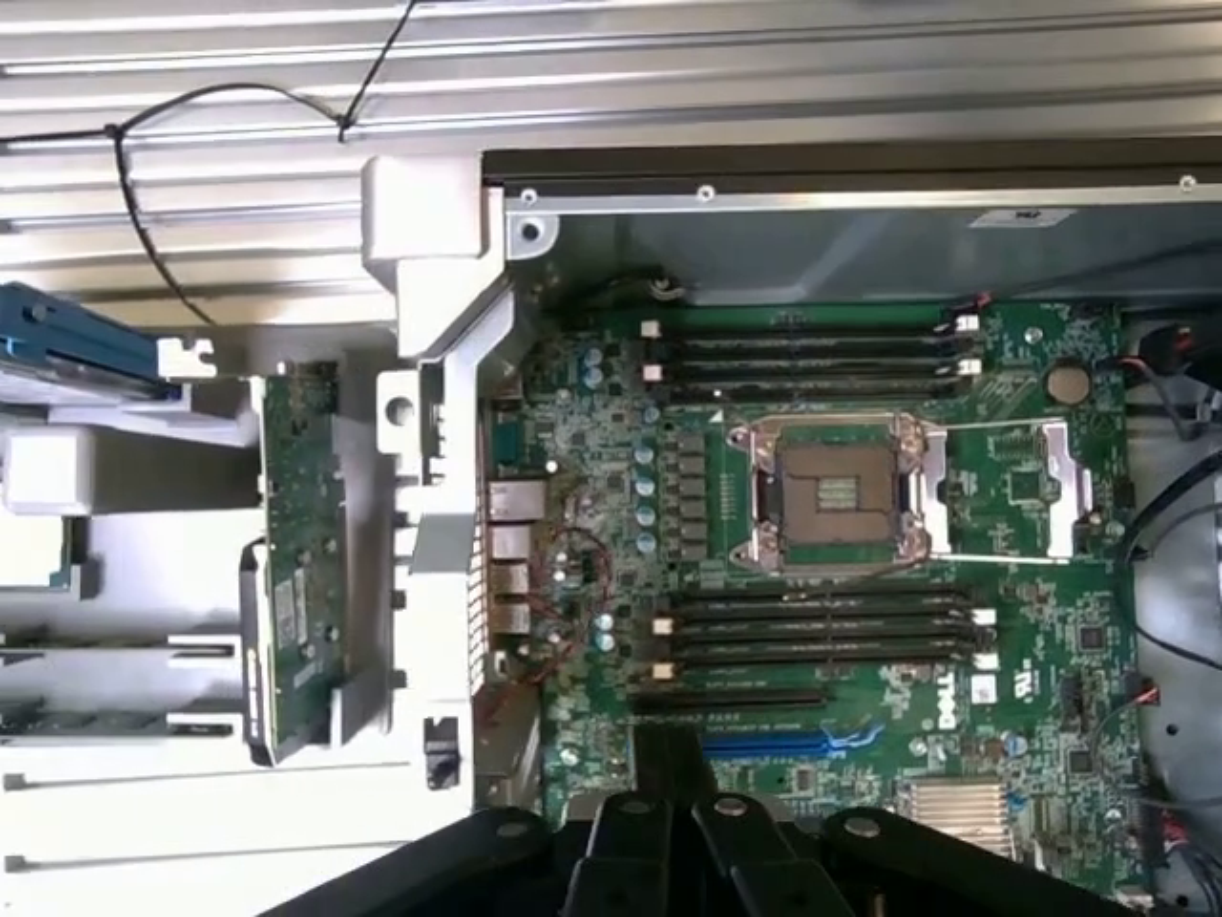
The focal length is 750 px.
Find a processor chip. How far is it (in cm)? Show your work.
Location: (837, 488)
Opposite edges: (782, 495), (897, 491)
Size in pixels = √((897 - 782)² + (495 - 491)²) = 115 px
Physical size ≈ 5.5 cm
Distance = focal length × physical size / size in pixels = 750 × 5.5 / 115 = 35.9 cm
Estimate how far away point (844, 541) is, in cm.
35.6
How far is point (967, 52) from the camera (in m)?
0.380
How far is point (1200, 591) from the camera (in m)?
0.370
